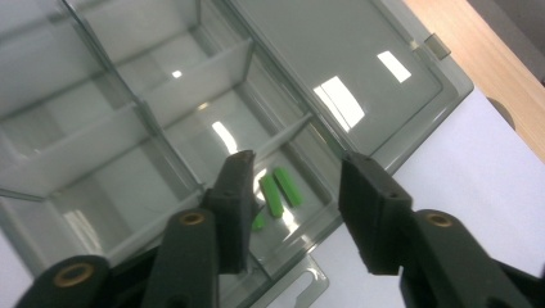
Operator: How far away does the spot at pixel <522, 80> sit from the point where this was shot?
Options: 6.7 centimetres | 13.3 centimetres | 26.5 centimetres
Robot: 26.5 centimetres
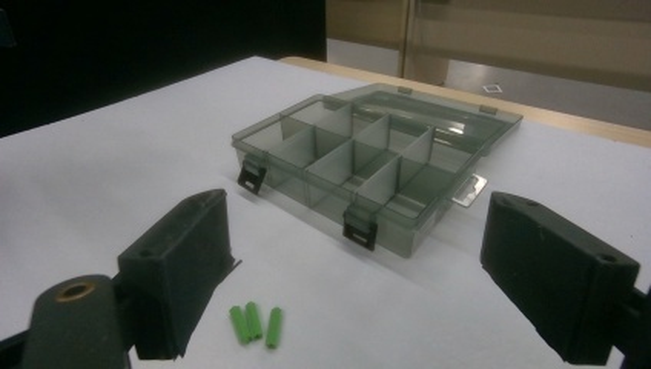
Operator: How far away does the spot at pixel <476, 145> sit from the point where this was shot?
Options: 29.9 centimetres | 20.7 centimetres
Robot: 29.9 centimetres
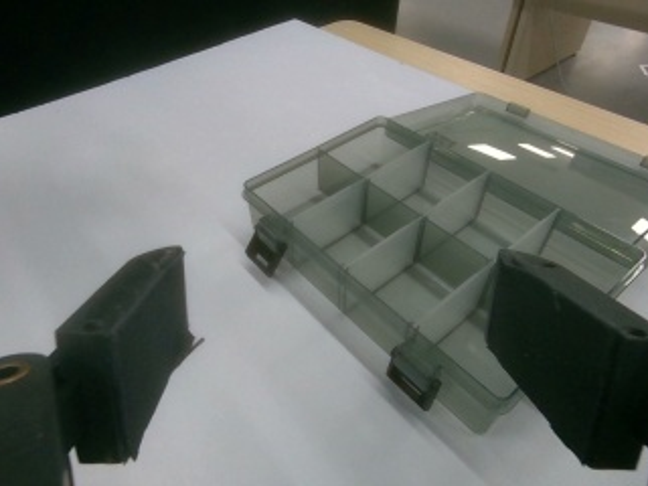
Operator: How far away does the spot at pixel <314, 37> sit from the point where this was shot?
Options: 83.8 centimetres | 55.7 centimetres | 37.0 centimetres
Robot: 55.7 centimetres
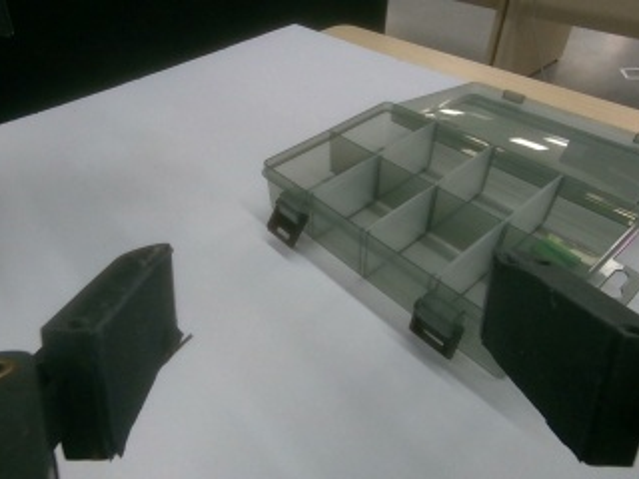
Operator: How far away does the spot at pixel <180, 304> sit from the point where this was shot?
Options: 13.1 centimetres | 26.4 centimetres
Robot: 26.4 centimetres
